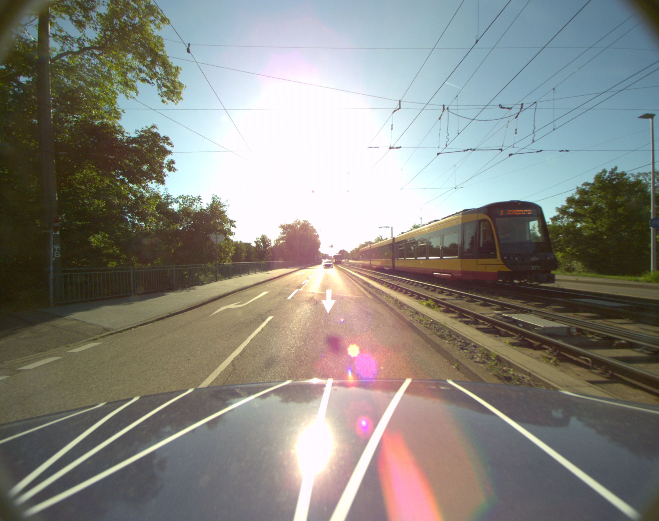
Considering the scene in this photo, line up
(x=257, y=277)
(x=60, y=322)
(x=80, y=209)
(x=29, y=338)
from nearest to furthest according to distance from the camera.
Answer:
(x=29, y=338) < (x=60, y=322) < (x=80, y=209) < (x=257, y=277)

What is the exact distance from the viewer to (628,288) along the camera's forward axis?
10518 millimetres

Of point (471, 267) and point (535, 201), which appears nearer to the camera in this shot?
point (535, 201)

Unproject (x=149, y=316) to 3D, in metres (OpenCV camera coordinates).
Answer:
(-5.70, 1.67, 7.27)

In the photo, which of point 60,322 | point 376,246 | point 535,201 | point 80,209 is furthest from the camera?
point 376,246

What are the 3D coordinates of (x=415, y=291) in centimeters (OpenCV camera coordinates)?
(413, 136, 1131)

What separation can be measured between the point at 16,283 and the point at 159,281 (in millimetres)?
4271

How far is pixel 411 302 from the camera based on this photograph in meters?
8.46

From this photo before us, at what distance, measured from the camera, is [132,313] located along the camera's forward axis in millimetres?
7664

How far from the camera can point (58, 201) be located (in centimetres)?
933

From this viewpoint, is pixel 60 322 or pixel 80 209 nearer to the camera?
pixel 60 322

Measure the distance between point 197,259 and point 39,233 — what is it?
340 inches

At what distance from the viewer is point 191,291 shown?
12.7 m

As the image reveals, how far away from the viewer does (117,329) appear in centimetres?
606

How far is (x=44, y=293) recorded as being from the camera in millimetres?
8208

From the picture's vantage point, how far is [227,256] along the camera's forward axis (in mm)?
20277

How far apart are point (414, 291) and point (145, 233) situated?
14.2m

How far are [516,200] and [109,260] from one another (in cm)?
1857

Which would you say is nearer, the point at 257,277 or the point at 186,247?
the point at 186,247

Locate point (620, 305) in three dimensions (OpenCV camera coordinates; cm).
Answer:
(882, 130, 703)

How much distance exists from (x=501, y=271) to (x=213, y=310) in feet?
34.0

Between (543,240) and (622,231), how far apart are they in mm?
18169

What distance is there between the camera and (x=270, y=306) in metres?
8.70
